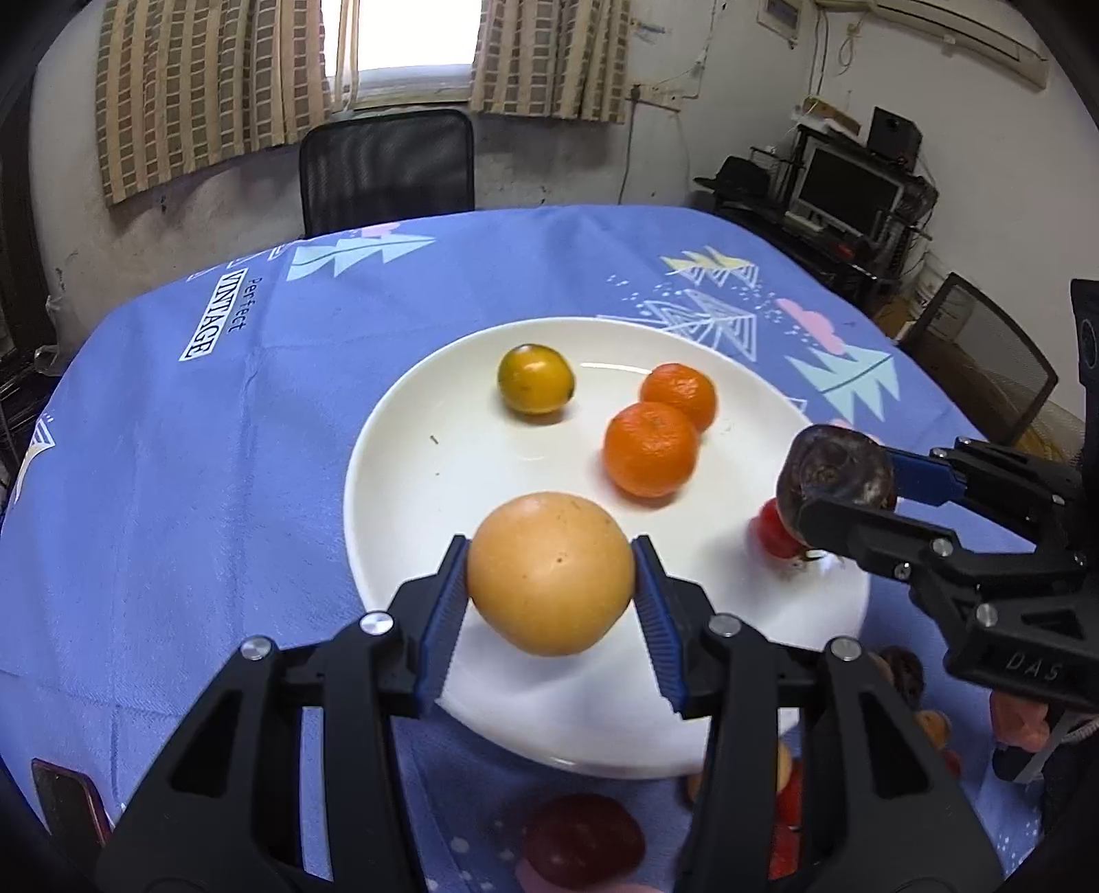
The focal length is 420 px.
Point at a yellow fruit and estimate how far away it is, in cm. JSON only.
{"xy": [549, 571], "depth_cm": 9.6}
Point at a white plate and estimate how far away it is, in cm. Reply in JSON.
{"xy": [384, 440], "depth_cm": 18.7}
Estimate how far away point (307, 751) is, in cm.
10.8
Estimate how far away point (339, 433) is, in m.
0.22
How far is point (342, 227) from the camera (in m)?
0.82
